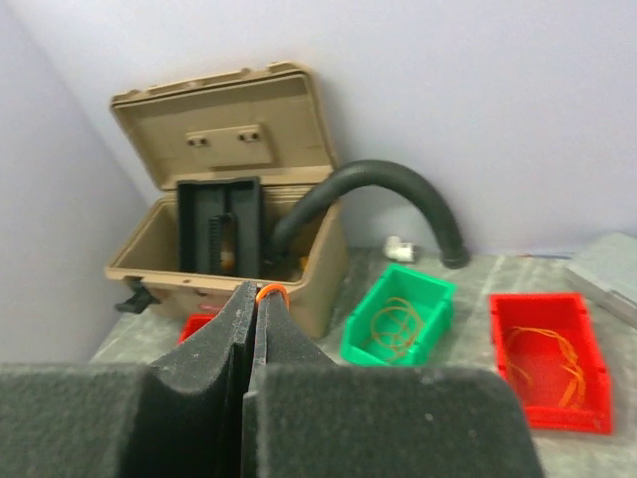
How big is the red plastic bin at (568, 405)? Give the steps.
Real size ≈ 18.1 cm
Edge pixels: (546, 294), (556, 429)
Size in the image = √((556 - 546)² + (429 - 294)²) = 135 px
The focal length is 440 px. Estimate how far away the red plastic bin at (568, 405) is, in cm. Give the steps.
Distance = focal length · real size / size in the image = 440 · 18.1 / 135 = 59.0 cm
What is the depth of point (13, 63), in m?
0.82
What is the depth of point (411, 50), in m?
0.61
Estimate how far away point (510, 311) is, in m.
0.65
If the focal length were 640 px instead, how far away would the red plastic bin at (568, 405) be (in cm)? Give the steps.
Distance = focal length · real size / size in the image = 640 · 18.1 / 135 = 85.8 cm
